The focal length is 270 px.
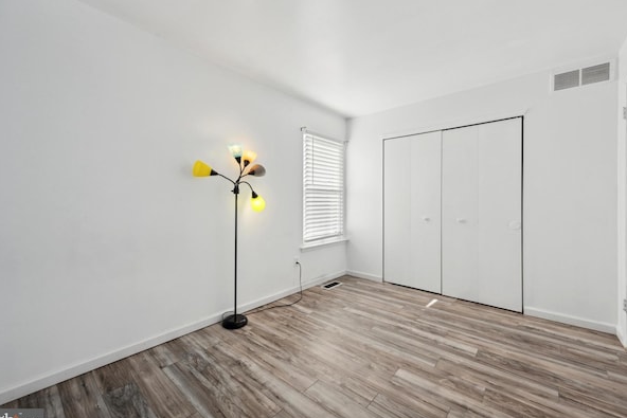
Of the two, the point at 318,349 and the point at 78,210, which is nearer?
the point at 78,210

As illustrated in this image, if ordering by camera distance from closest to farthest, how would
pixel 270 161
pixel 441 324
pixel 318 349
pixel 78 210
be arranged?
pixel 78 210 < pixel 318 349 < pixel 441 324 < pixel 270 161

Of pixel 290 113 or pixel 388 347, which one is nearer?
pixel 388 347

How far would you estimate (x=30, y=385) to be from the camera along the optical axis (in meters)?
1.78

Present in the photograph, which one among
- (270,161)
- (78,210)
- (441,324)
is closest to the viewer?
(78,210)

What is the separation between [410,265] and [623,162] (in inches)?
94.0

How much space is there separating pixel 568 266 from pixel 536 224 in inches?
19.2

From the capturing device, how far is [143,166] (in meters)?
2.30

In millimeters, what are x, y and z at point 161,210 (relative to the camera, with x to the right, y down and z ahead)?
(-1360, 9, 2424)

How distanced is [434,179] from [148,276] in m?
3.53

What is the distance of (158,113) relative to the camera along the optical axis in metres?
2.39

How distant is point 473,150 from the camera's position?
3.44 metres

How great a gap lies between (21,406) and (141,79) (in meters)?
2.43

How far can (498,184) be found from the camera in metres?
3.27

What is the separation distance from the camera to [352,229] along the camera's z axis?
464 centimetres

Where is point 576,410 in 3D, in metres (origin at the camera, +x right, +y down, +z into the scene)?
(1.60, 1.23, 1.71)

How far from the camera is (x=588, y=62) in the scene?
8.98ft

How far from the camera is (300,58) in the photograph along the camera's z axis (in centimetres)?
272

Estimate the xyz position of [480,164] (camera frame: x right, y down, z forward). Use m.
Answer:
(2.05, -0.55, 3.39)

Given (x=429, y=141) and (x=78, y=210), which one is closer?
(x=78, y=210)

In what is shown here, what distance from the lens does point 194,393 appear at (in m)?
1.82

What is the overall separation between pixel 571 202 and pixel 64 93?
458 centimetres

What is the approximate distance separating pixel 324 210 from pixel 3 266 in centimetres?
335
